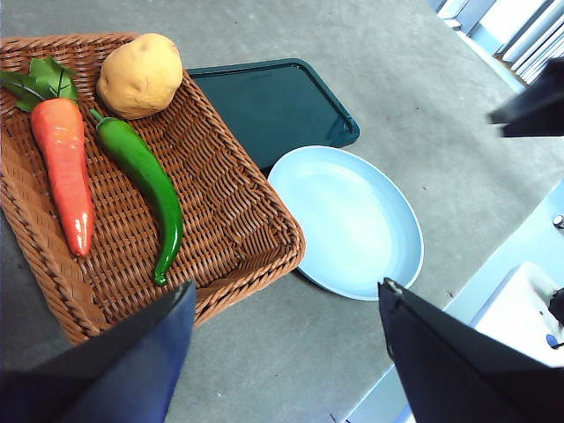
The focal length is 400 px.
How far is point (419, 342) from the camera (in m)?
0.101
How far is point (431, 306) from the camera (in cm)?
10.7
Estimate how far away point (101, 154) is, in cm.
37.9
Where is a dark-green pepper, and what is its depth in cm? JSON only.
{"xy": [144, 188], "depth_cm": 35.3}
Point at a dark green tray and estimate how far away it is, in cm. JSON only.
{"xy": [272, 105], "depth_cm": 53.0}
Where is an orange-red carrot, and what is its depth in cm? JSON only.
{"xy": [63, 172], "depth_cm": 32.3}
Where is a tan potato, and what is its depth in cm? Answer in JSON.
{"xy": [139, 76], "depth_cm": 35.9}
